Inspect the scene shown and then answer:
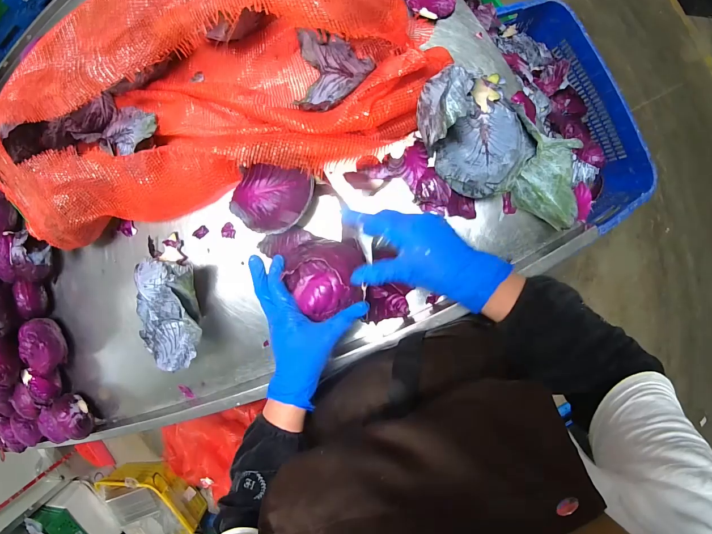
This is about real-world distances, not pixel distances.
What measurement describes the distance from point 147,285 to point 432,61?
1.756 ft

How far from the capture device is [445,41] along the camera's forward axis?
46.9 centimetres

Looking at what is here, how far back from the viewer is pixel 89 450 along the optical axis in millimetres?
2024

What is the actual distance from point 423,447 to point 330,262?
0.239 m

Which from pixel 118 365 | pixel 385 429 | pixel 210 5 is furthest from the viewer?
pixel 118 365

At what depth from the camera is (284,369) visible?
1.276 feet

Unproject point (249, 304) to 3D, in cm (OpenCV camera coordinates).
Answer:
(-17.2, 6.2, 54.7)

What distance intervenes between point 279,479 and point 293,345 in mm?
159

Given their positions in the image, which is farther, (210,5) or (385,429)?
(210,5)

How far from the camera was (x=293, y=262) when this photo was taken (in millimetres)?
416

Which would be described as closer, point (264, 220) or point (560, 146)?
point (560, 146)

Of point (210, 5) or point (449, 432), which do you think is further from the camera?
point (210, 5)

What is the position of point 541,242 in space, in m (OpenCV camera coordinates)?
(0.300, -0.036, 0.503)

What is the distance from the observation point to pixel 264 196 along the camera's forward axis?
506 mm

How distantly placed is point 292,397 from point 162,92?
1.720ft

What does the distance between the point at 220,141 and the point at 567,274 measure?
152.6 centimetres

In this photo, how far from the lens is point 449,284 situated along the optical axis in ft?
1.104

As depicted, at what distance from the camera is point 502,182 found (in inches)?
16.61

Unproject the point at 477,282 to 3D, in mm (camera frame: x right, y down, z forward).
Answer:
(119, 16, 327)

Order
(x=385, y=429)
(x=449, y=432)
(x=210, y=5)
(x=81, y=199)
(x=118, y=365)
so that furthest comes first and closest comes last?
(x=118, y=365) > (x=81, y=199) > (x=210, y=5) > (x=385, y=429) > (x=449, y=432)

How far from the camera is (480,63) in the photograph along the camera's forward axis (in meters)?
0.472

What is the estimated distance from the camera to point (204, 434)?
126.9 cm

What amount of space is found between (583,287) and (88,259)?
1.938 m
